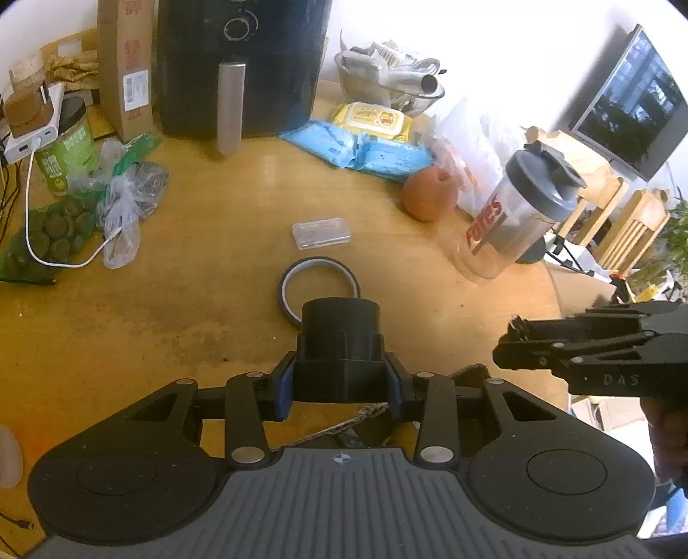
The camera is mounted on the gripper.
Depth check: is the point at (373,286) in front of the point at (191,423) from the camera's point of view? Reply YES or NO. NO
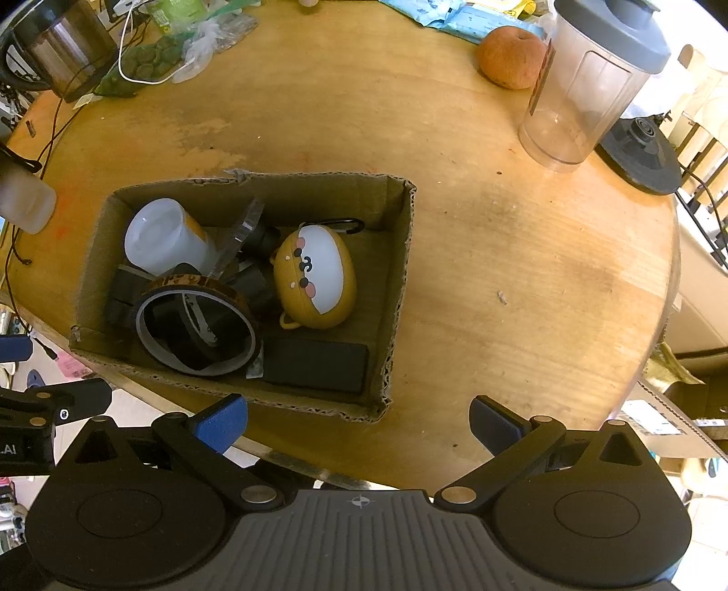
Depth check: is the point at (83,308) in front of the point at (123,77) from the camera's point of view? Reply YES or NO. YES
